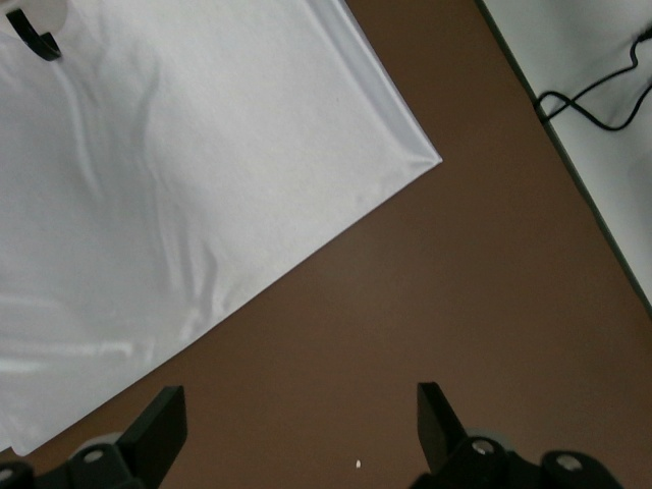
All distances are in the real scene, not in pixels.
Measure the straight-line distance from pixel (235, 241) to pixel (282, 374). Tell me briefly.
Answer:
It comes to 19.8 cm.
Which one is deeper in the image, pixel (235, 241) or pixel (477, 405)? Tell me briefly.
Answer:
It's pixel (477, 405).
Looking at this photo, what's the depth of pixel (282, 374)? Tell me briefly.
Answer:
Depth: 55.6 cm.
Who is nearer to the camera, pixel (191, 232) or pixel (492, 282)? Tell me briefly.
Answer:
The closer one is pixel (191, 232).
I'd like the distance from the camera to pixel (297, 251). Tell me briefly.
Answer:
It's 54.0 cm away.
